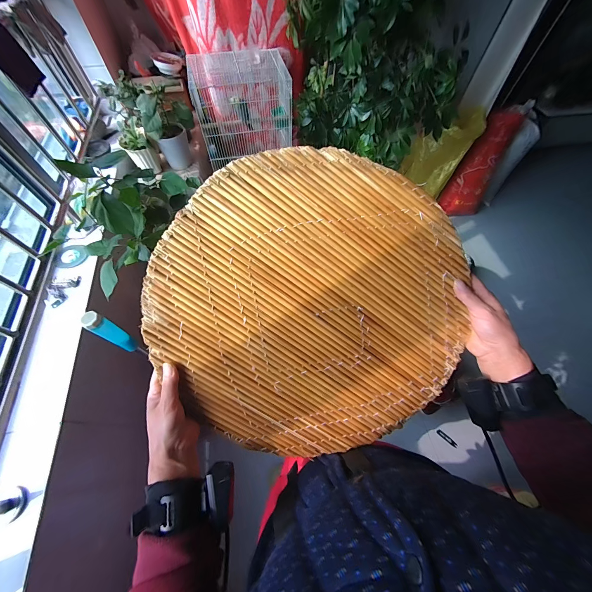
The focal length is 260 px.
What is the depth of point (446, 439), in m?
1.233
